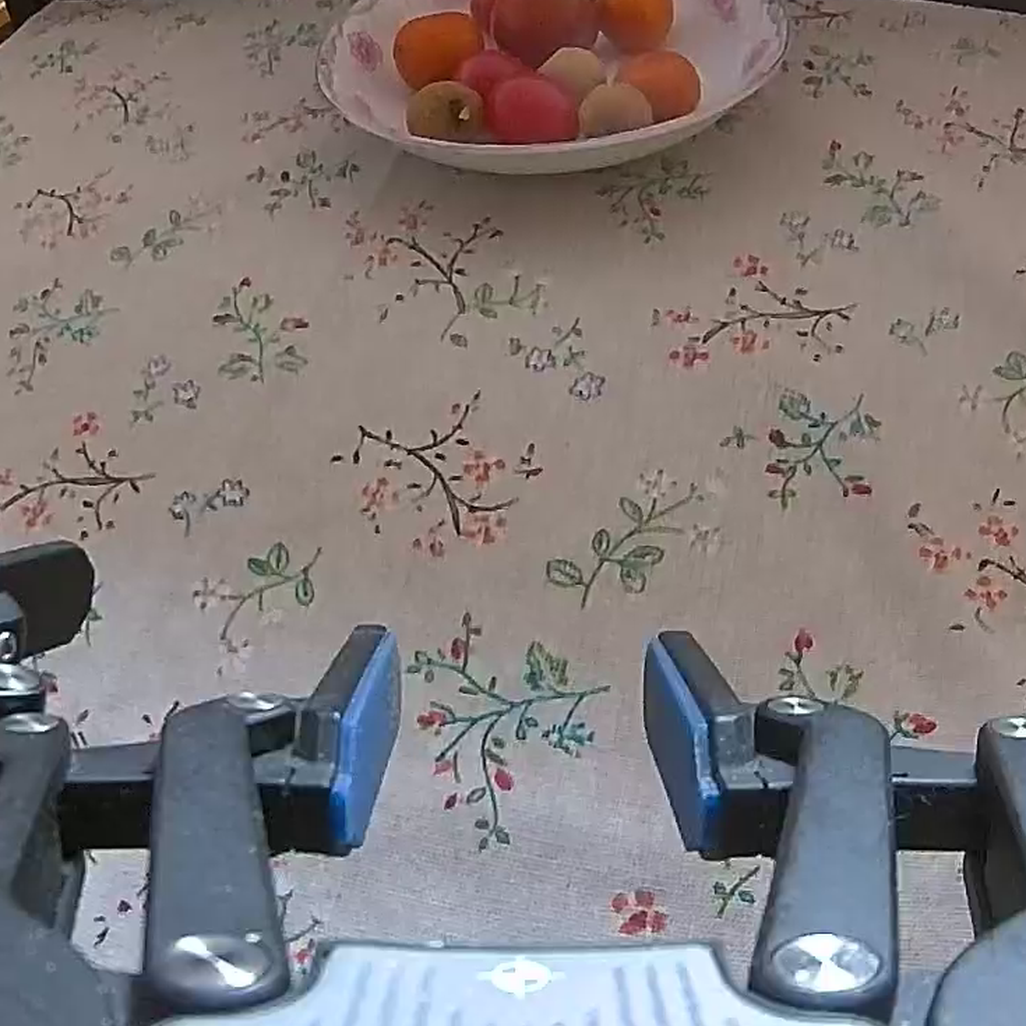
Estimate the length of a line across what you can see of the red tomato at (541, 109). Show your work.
Real size ≈ 3.1 cm
Edges: (486, 109), (575, 109)
Size in the image = 575 - 486 = 89 px
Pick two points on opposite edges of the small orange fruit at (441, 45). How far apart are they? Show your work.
Real size ≈ 3.6 cm
Edges: (395, 61), (482, 32)
Size in the image = √((482 - 395)² + (61 - 32)²) = 92 px
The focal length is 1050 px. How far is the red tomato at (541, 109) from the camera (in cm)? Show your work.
Distance = focal length × real size / size in the image = 1050 × 3.1 / 89 = 36.6 cm
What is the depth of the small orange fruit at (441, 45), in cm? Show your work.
Distance = focal length × real size / size in the image = 1050 × 3.6 / 92 = 41.1 cm
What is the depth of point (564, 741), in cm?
22.6
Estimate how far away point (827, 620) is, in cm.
23.6
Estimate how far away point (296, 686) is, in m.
0.243
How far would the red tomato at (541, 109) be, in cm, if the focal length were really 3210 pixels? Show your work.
Distance = focal length × real size / size in the image = 3210 × 3.1 / 89 = 111.8 cm
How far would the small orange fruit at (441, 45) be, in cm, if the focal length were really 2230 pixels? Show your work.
Distance = focal length × real size / size in the image = 2230 × 3.6 / 92 = 87.3 cm
